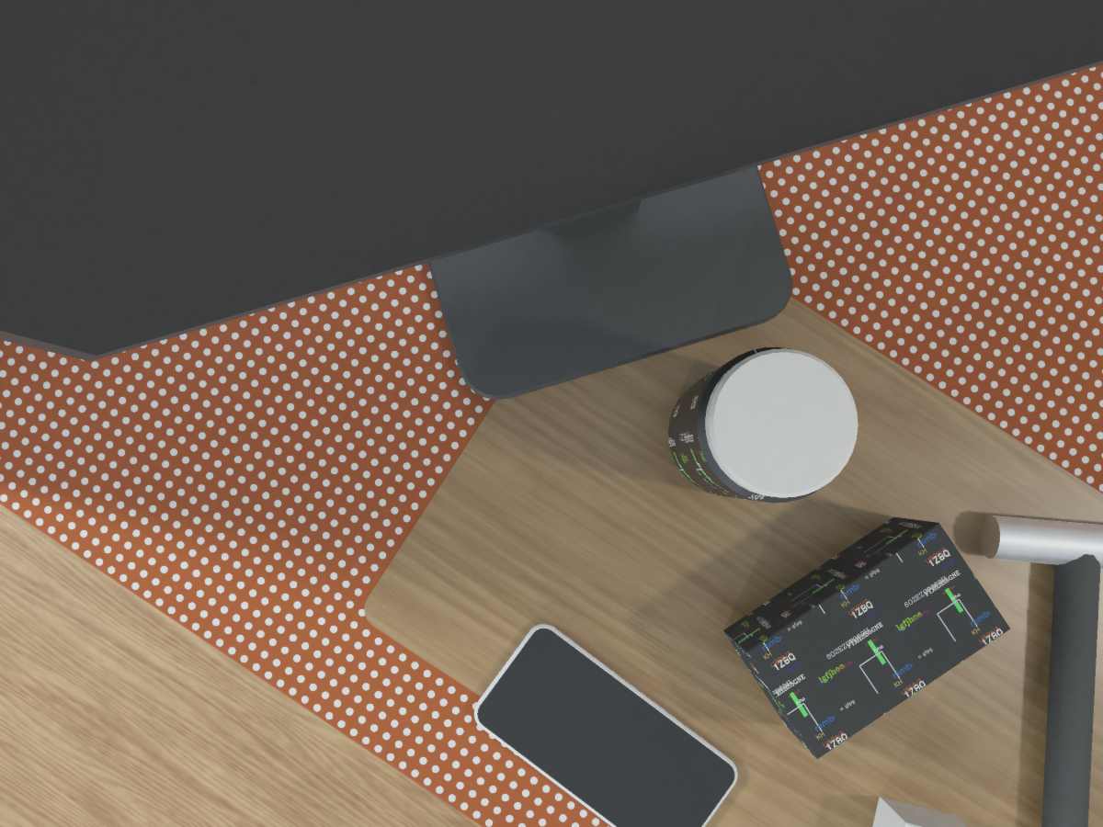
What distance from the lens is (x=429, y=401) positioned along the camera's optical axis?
62.8 centimetres

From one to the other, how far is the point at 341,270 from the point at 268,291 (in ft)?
0.130

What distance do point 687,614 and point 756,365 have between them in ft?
0.673

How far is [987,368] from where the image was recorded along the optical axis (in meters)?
0.630

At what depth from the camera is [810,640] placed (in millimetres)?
545

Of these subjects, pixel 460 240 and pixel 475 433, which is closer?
pixel 460 240

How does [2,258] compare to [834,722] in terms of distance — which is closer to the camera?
[2,258]

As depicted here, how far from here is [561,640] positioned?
0.610 m

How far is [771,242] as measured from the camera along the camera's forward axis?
0.624 metres

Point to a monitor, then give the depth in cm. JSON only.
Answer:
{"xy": [455, 152], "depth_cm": 39.2}

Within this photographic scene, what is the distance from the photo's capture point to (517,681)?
0.609 m

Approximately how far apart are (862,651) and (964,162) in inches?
12.79

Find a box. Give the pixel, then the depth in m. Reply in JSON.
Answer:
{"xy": [866, 631], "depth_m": 0.545}

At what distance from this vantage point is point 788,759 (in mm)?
614

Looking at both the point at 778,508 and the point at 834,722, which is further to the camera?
the point at 778,508

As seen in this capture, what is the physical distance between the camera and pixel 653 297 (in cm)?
62.2

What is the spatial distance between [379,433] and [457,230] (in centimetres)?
17.3

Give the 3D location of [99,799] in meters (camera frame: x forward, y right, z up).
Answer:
(1.347, -0.621, -0.531)

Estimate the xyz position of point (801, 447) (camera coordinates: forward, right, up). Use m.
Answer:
(0.478, 0.122, -0.017)
